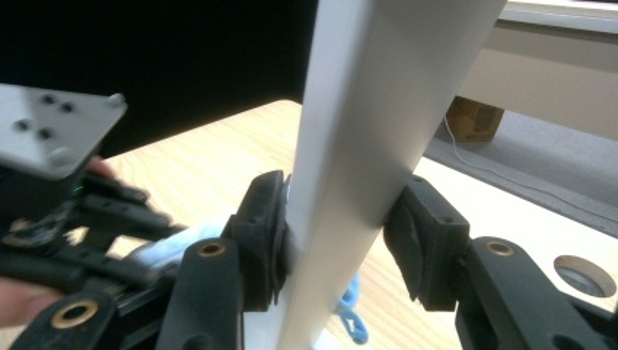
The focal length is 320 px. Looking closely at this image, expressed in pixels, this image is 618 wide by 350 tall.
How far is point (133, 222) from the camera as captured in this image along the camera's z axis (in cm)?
19.4

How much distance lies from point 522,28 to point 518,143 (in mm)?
805

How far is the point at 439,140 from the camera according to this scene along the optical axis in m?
1.826

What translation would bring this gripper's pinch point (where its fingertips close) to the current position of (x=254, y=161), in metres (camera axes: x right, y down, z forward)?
(-0.090, -0.027, 0.361)

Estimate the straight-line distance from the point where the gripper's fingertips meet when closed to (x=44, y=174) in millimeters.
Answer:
113

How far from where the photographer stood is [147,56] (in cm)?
89.3

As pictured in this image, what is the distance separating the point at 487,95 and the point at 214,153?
4.527ft

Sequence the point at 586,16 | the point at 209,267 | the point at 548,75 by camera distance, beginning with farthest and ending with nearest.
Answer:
1. the point at 548,75
2. the point at 586,16
3. the point at 209,267

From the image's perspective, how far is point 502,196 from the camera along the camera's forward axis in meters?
0.412

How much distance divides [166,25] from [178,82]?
0.527ft

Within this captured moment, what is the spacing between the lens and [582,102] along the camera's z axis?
1198 mm

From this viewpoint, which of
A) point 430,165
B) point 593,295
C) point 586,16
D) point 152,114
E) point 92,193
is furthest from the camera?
point 586,16

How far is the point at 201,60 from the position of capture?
1020mm

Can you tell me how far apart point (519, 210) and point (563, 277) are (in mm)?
99

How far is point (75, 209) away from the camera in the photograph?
7.00 inches

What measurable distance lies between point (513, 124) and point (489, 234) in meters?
2.022

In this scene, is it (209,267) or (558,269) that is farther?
(558,269)

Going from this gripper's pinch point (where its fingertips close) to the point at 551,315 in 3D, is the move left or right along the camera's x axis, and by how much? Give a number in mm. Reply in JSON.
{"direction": "right", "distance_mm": 32}

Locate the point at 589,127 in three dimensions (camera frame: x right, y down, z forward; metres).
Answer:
(1.085, -0.183, 1.215)

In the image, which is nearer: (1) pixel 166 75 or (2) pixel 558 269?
(2) pixel 558 269

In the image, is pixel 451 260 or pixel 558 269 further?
pixel 558 269

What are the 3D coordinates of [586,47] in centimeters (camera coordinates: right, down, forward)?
(98.7, -45.3, 111.9)

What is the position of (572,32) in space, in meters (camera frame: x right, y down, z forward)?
(0.943, -0.509, 1.127)

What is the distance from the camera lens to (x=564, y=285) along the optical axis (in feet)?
0.986

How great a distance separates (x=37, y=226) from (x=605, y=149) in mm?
2446

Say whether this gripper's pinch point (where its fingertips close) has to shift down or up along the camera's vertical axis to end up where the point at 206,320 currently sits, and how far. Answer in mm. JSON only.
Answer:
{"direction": "down", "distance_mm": 18}

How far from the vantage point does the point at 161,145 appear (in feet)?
1.673
